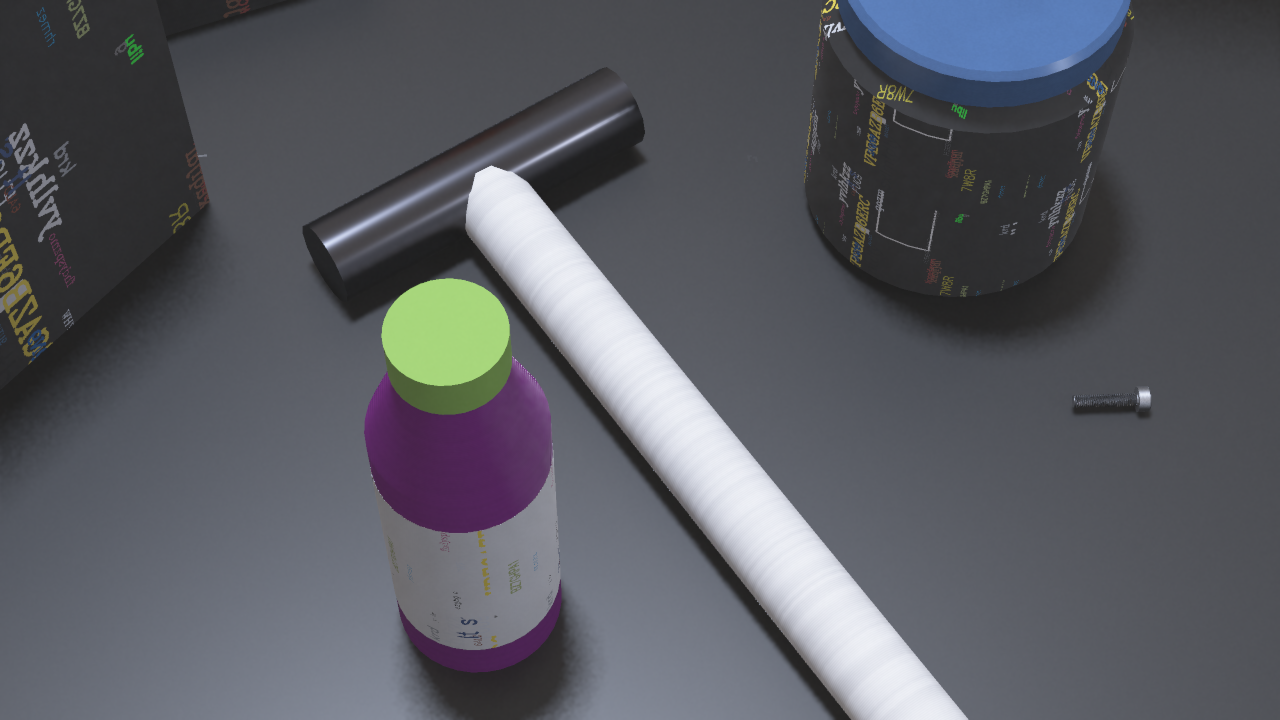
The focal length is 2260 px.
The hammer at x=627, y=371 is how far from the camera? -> 66.1 centimeters
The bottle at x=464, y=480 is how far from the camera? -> 54.9 centimeters
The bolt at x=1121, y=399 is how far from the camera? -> 67.9 centimeters
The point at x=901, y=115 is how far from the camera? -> 63.3 centimeters
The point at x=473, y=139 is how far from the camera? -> 70.6 centimeters
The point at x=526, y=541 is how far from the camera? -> 58.4 centimeters
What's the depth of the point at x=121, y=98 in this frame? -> 65.4 centimeters
